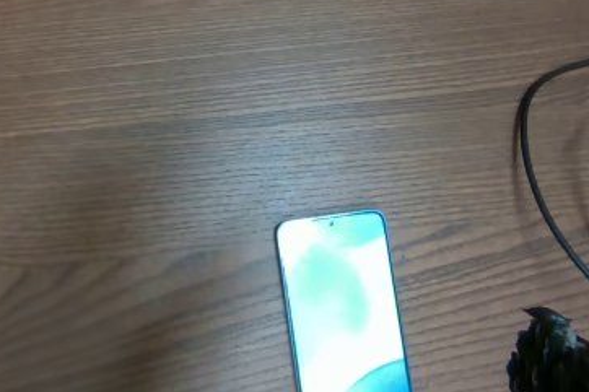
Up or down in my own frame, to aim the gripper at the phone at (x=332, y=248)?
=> down
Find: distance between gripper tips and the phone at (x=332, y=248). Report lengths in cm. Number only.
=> 27
